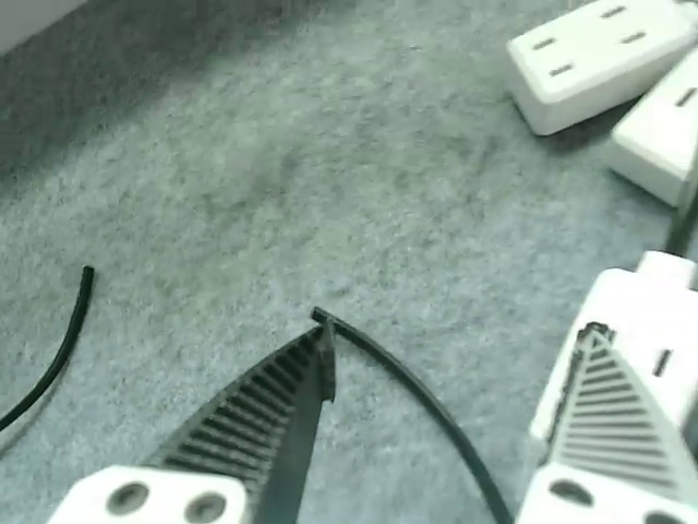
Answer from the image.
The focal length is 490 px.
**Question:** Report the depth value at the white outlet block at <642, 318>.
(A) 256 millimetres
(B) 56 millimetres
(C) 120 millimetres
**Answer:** C

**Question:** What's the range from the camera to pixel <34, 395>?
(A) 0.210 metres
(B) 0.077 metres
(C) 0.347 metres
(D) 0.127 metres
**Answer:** A

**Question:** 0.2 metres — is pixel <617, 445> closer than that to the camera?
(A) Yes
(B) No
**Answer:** A

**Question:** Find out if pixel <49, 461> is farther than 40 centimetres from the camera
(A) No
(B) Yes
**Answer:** A

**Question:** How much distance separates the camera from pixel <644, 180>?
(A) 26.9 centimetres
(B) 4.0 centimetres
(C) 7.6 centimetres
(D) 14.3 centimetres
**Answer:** D

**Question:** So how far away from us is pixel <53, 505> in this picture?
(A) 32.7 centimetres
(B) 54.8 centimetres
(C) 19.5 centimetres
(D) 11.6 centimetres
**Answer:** C

